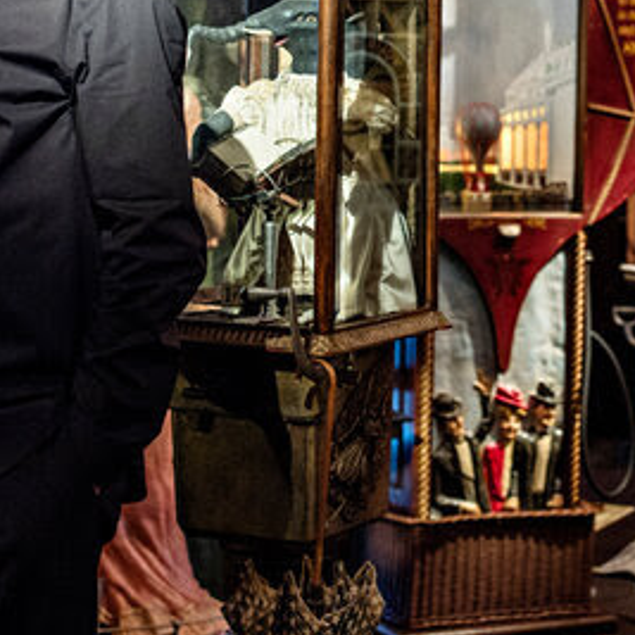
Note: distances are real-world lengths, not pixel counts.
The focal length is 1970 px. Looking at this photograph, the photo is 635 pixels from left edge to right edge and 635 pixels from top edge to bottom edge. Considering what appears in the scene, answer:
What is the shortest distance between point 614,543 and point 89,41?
16.5 ft

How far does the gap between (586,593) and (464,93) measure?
1432 mm

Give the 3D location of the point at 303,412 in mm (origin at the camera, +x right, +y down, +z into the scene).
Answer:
(-23, 153, 3201)

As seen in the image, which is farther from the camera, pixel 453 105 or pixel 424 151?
pixel 453 105

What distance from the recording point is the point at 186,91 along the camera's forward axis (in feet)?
11.2

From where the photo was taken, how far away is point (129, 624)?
4771 millimetres

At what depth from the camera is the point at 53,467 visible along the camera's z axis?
2296 mm

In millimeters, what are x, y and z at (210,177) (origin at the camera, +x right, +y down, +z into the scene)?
(-178, -234, 3268)

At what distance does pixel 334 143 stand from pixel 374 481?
2.09 ft

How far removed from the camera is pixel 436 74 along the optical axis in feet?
12.2

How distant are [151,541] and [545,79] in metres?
1.72

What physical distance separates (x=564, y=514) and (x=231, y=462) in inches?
91.8

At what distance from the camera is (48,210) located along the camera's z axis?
229 cm

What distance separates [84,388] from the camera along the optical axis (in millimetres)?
2316

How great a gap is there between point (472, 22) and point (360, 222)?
219 centimetres

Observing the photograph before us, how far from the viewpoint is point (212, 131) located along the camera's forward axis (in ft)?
10.7

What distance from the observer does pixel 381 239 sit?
351cm

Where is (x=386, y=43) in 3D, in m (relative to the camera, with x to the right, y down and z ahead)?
(0.12, -0.49, 3.50)

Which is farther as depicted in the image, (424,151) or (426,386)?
(426,386)

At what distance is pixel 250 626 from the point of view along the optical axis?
3.19 meters
